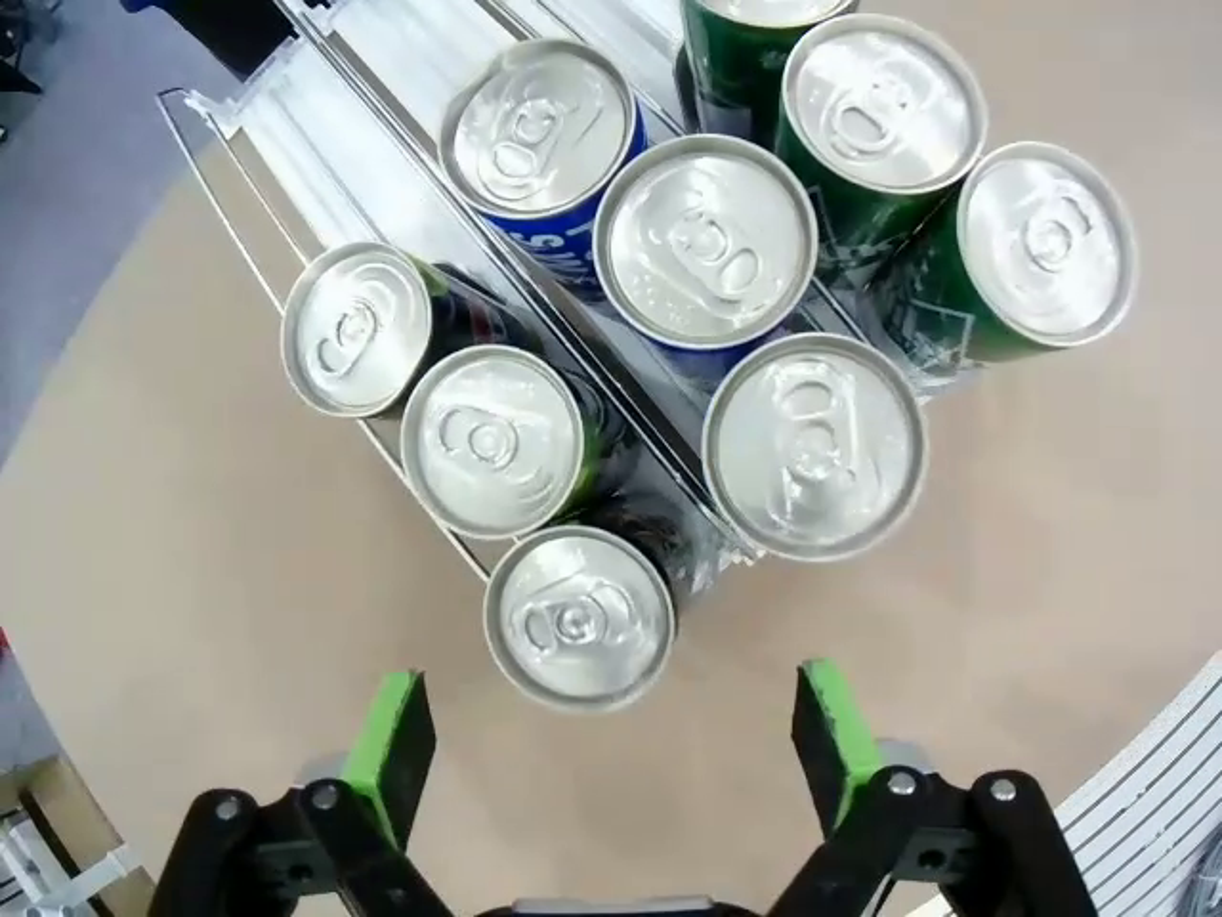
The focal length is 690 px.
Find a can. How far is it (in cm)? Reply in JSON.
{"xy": [812, 444], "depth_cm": 14.9}
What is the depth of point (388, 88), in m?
0.308
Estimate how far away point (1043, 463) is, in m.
0.269
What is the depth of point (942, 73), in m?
0.140
